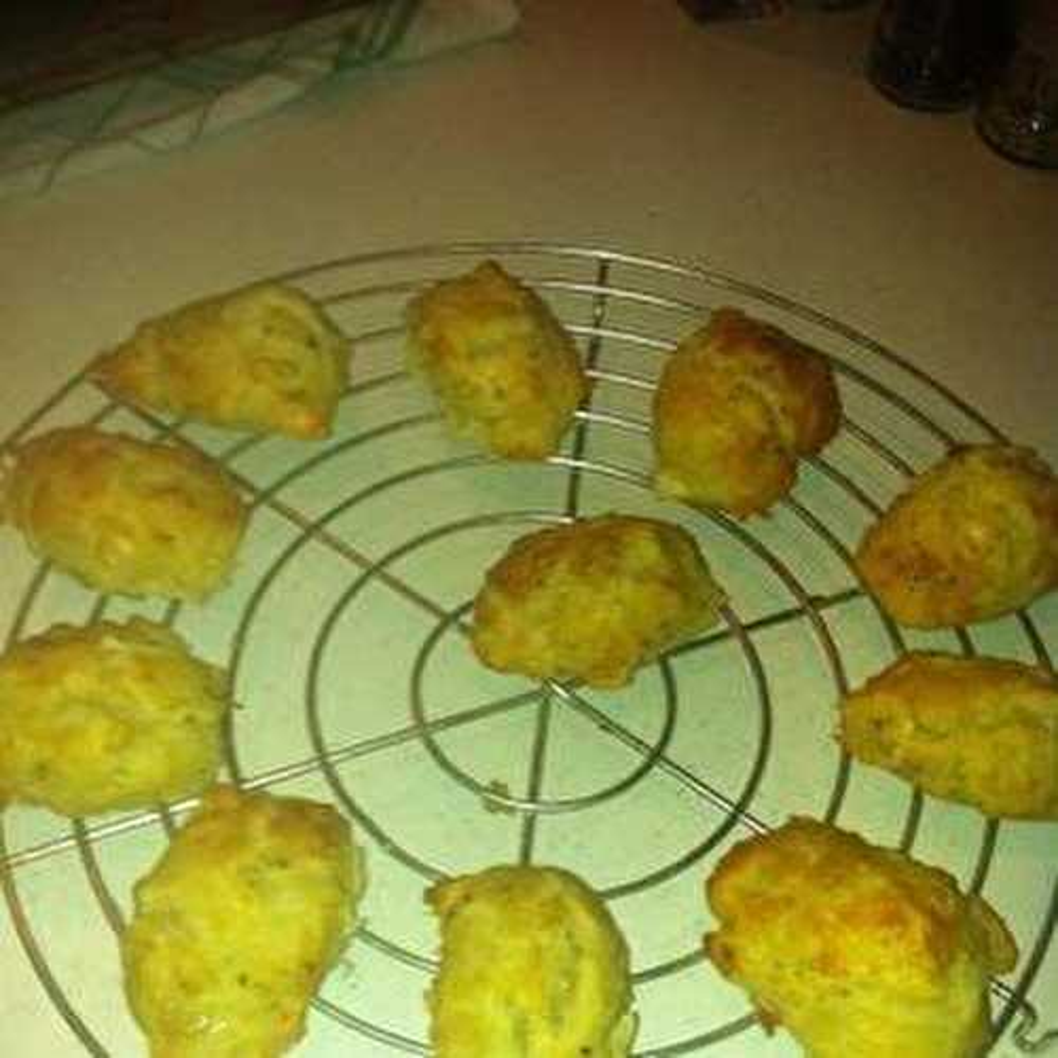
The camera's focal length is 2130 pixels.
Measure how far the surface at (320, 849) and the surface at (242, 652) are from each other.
About 7.8 cm
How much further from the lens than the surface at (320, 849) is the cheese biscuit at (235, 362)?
About 8.4 cm
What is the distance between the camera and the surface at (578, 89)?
About 78.6 cm
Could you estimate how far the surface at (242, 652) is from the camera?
About 57.6 cm
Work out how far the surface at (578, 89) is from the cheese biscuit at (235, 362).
About 23.9 cm
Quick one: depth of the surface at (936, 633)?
About 59.7 cm
